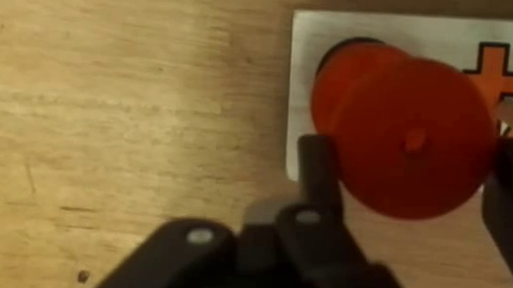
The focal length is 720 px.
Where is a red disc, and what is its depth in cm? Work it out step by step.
Location: (412, 133)
Endpoints: (389, 64), (439, 215)
Size in pixels = √((439 - 389)² + (215 - 64)²) = 159 px
Actual size ≈ 3.6 cm
Distance from the camera = focal length · actual size / size in pixels = 720 · 3.6 / 159 = 16.3 cm
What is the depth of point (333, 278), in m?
0.10
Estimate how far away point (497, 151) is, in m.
0.16
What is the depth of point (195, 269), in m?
0.11
